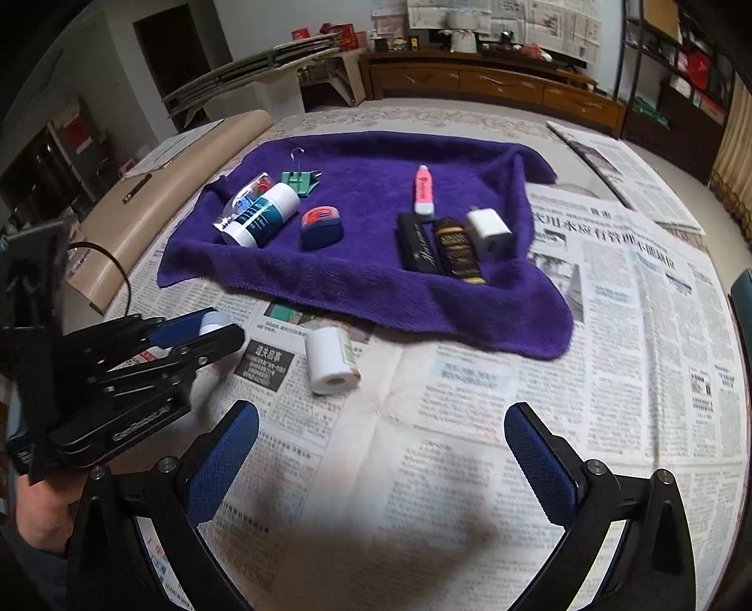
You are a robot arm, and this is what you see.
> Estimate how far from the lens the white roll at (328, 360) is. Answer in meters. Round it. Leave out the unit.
0.16
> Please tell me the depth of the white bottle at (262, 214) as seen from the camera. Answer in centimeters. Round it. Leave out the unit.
23
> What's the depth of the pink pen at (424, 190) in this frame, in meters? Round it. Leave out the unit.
0.24
